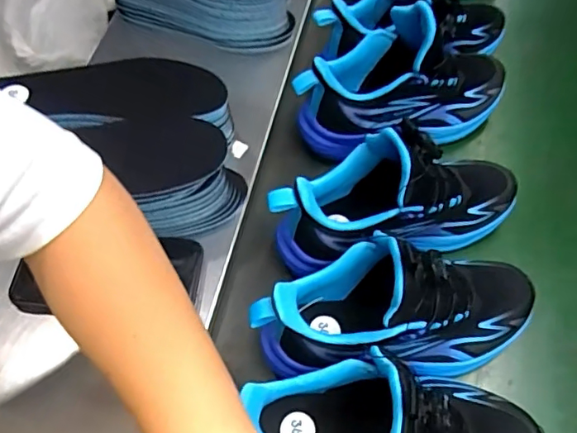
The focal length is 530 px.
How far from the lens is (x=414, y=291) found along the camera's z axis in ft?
1.208

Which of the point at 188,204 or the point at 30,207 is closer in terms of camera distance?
the point at 30,207

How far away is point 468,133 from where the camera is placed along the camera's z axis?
60.7cm

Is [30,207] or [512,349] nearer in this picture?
[30,207]

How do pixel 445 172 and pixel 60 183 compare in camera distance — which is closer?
pixel 60 183

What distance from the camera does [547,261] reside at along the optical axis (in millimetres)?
536

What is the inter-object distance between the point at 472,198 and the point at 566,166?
0.561 ft

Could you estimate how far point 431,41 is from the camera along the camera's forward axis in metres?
0.493

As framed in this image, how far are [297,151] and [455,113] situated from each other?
0.177 metres

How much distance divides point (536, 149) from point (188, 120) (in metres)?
0.393

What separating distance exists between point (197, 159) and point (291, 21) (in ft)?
0.961

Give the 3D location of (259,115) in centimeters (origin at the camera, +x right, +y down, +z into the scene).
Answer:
(-3.7, -13.2, 70.5)

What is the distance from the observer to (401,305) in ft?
1.220

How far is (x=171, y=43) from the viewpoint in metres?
0.691

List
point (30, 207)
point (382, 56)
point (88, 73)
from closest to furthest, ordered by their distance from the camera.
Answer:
point (30, 207) < point (88, 73) < point (382, 56)

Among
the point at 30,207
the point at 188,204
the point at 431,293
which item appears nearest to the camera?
the point at 30,207

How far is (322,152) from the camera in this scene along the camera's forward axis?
0.582 metres

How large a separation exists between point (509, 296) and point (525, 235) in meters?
0.122

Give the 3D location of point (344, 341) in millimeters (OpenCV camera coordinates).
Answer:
(42, 94, 397)

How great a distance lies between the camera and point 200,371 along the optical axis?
26.4cm

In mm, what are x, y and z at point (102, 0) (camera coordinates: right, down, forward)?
(-397, -462, 1156)

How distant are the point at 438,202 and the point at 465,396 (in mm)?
162

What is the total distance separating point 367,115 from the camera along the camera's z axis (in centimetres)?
54.4
